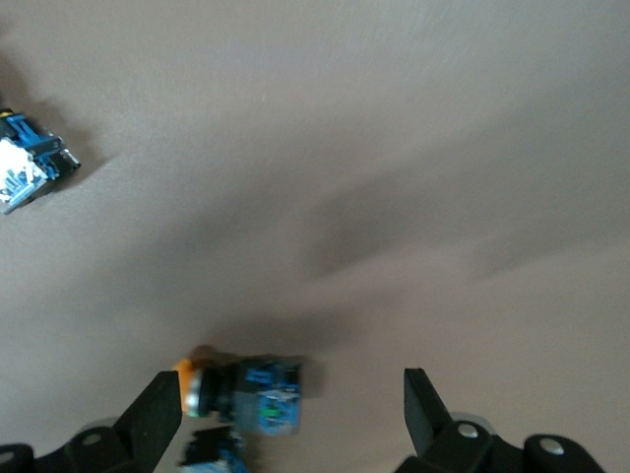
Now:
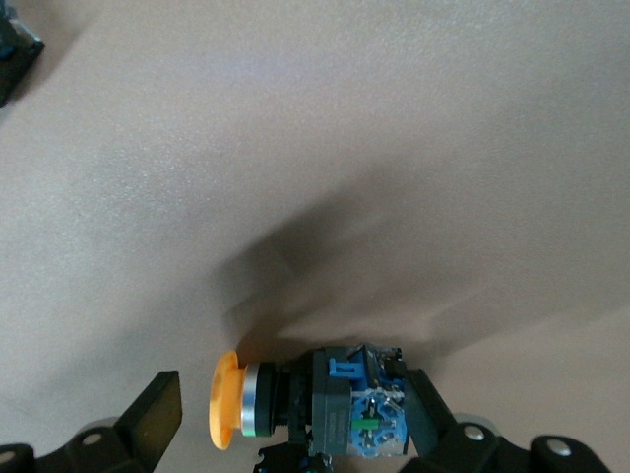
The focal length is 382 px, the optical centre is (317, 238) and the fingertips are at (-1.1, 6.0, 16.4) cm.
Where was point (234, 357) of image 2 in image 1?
[188, 363]
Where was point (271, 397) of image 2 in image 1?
[210, 391]
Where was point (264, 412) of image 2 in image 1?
[205, 401]
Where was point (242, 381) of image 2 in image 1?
[192, 380]
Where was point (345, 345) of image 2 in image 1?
[262, 359]
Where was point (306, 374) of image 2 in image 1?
[232, 378]
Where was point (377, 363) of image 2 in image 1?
[282, 372]
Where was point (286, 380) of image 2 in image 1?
[221, 381]
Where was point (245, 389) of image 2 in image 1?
[193, 385]
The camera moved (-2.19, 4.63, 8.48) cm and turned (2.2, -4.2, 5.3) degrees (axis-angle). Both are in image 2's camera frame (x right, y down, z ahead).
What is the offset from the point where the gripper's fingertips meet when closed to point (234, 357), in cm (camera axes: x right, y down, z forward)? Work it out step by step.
Match in image 1: (188, 363)
Lens distortion: small
With the camera's turn undone = (188, 363) rotated by (-2.2, 4.2, -5.3) degrees = (229, 387)
Disparity in y = 387 - 357 = 30 px
Pixels from centre = 387 - 238 = 149 px
Depth = (focal length * move down - pixels from centre * move ahead) / disparity = (382 * 4.63 - 149 * 8.48) / 30 = (1768.66 - 1263.52) / 30 = 505.14 / 30 = 16.8 cm
Right of the camera = (x - centre x) * depth / focal length = (234 - 317) * 16.8 / 382 = -3.7 cm
Down from the camera = (y - centre y) * depth / focal length = (357 - 238) * 16.8 / 382 = 5.2 cm
Offset = (right, down, depth) - fingertips = (-3.7, 5.2, 16.8) - (-1.1, 6.0, 16.4) = (-2.6, -0.8, 0.4) cm
If I closed now, would that point be between the fingertips? maybe
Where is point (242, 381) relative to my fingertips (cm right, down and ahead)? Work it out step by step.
Match in image 1: (192, 380)
Lens distortion: small
With the camera's turn undone = (192, 380) rotated by (-2.2, 4.2, -5.3) degrees = (235, 404)
Disparity in y = 404 - 381 = 23 px
Pixels from centre = 404 - 238 = 166 px
Depth = (focal length * move down - pixels from centre * move ahead) / disparity = (382 * 4.63 - 166 * 8.48) / 23 = (1768.66 - 1407.68) / 23 = 360.98 / 23 = 15.7 cm
Right of the camera = (x - centre x) * depth / focal length = (242 - 317) * 15.7 / 382 = -3.1 cm
Down from the camera = (y - centre y) * depth / focal length = (381 - 238) * 15.7 / 382 = 5.9 cm
Offset = (right, down, depth) - fingertips = (-3.1, 5.9, 15.7) - (-1.1, 6.0, 16.4) = (-2.0, -0.1, -0.7) cm
If I closed now, would that point be between the fingertips? maybe
